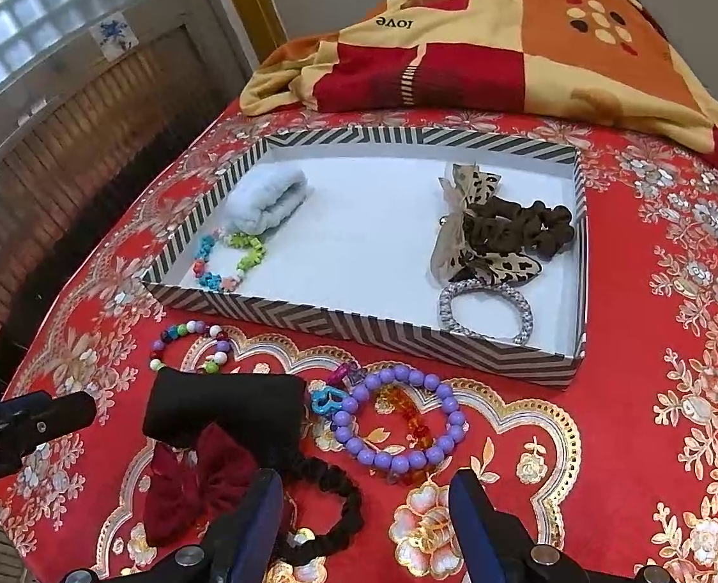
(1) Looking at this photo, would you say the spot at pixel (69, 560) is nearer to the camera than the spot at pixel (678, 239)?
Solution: yes
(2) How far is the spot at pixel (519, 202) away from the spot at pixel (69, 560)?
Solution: 473 mm
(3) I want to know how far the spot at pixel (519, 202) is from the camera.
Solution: 314 mm
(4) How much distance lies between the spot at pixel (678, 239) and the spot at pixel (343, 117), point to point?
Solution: 416 mm
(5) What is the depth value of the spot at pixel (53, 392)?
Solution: 310 mm
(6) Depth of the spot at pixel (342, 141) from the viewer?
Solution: 401 mm
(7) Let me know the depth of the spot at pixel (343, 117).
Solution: 497 mm
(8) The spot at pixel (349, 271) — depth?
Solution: 298 mm
